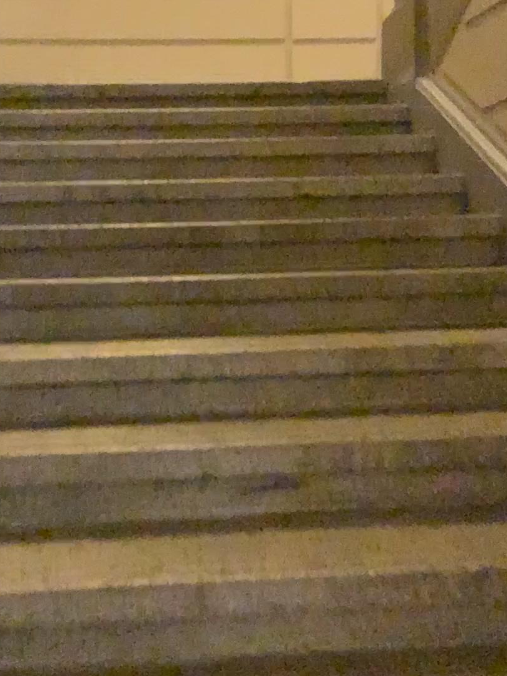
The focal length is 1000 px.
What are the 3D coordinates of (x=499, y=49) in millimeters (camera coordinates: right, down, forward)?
(756, -887, 3098)

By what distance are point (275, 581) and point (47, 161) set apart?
7.42ft

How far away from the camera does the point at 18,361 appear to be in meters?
2.33

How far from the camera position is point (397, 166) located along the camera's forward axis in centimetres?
366

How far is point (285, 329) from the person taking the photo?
257 cm

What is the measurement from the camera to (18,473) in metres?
1.92

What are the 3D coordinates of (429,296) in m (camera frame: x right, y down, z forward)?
(0.48, -0.11, 2.74)

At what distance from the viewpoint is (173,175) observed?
138 inches

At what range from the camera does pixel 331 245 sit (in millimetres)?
3058

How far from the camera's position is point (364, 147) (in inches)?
150

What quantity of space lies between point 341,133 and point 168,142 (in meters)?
0.69

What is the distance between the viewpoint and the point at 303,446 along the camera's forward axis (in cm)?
206

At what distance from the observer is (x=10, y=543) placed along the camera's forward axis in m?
1.83

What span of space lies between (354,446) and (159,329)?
2.25ft

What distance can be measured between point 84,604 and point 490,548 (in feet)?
2.35

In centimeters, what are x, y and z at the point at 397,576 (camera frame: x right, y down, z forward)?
(24, 40, 169)
